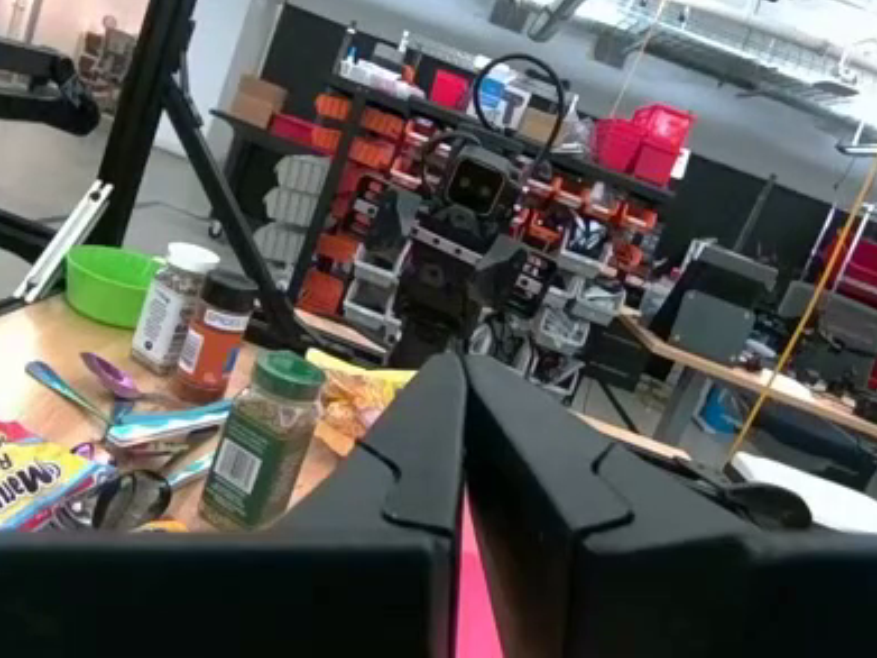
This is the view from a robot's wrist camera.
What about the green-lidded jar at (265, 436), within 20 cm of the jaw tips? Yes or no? No.
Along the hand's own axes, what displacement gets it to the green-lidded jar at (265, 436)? 8.2 cm left, then 19.3 cm down, then 26.7 cm forward.
